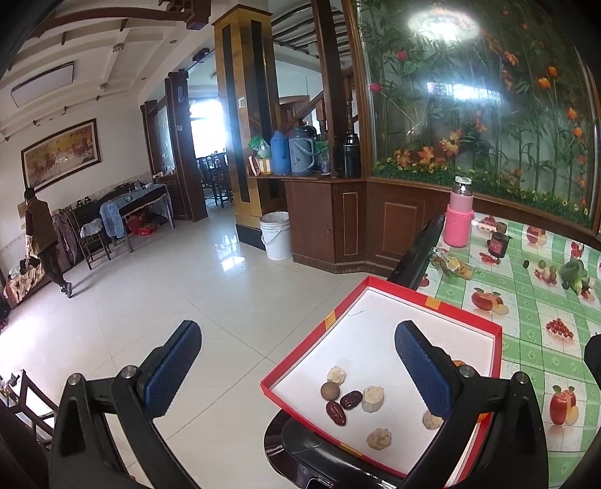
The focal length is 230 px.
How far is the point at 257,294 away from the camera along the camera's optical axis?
1.669 m

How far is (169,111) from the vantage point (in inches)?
104.70

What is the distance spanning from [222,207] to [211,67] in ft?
8.722

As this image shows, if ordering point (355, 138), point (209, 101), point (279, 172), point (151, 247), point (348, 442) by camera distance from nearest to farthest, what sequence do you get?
point (348, 442) < point (355, 138) < point (279, 172) < point (151, 247) < point (209, 101)

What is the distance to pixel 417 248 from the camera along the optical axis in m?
0.550

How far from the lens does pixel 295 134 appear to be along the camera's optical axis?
4.903 ft

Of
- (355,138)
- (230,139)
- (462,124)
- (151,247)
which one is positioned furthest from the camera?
(151,247)

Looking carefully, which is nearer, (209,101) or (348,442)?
(348,442)

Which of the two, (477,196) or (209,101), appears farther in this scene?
(209,101)

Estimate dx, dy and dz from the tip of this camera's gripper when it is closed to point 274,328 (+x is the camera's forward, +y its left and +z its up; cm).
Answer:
(122.2, 14.8, -41.7)

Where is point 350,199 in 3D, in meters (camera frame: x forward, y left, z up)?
(1.538, -0.356, 0.379)

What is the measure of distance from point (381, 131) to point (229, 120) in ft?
4.544

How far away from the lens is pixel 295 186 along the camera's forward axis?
1661mm

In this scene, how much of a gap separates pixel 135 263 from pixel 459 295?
3036mm

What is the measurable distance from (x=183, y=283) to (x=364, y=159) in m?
1.782

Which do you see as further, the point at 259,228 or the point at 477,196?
the point at 259,228

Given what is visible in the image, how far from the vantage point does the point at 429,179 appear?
4.053 feet

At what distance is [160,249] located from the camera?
2.609m

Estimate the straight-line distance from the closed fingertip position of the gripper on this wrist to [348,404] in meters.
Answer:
0.161

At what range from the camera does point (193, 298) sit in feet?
5.496

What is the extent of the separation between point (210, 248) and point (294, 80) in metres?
3.967

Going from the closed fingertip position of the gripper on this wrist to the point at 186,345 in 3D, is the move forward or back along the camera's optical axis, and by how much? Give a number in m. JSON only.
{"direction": "back", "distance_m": 0.043}

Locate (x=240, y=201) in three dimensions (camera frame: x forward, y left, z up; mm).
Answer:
(2265, 584, 540)

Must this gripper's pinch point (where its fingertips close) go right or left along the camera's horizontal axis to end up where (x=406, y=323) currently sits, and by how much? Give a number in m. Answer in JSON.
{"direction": "right", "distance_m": 0.051}

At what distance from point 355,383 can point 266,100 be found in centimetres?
225.6

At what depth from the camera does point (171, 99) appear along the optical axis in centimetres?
251.0

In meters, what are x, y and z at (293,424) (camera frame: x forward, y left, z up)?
(0.213, 0.006, -0.195)
